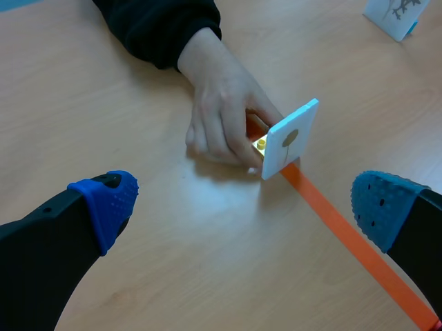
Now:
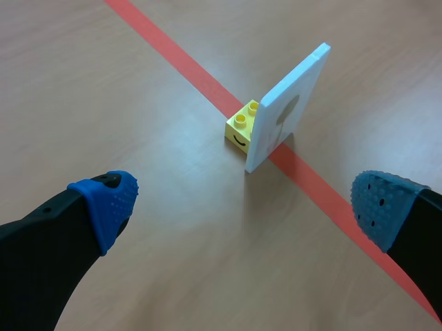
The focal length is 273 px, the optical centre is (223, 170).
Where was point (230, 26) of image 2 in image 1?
[262, 78]
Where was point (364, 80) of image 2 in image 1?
[361, 123]
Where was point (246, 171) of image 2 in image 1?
[261, 178]
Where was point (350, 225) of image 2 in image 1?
[336, 225]
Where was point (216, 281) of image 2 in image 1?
[232, 251]
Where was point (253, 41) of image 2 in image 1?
[278, 89]
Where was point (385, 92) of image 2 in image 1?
[377, 133]
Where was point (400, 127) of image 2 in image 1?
[385, 159]
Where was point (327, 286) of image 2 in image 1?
[312, 265]
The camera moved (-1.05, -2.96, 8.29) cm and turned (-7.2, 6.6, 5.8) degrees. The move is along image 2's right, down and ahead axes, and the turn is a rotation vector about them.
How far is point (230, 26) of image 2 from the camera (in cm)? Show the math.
In image 1: (262, 78)
Lens distortion: small
With the camera's turn undone = (262, 78) rotated by (7.2, -6.6, -5.8) degrees = (220, 37)
Parallax in y = 37 − 26 = 11 px
Pixels from centre = 37 − 170 = -133 px
Depth = (focal length × move down − pixels from centre × move ahead) ÷ parallax = (273 × (-2.96) − (-133) × 8.29) ÷ 11 = (-808.08 − (-1102.57)) ÷ 11 = 294.49 ÷ 11 = 26.8 cm
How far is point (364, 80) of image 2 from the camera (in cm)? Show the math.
In image 1: (361, 123)
Lens distortion: small
With the camera's turn undone = (361, 123) rotated by (7.2, -6.6, -5.8) degrees = (320, 78)
Parallax in x = 320 − 364 = -44 px
Pixels from centre = 320 − 223 = 97 px
Depth = (focal length × move right − pixels from centre × move ahead) ÷ parallax = (273 × (-1.05) − 97 × 8.29) ÷ (-44) = (-286.65 − 804.13) ÷ (-44) = -1090.78 ÷ (-44) = 24.8 cm
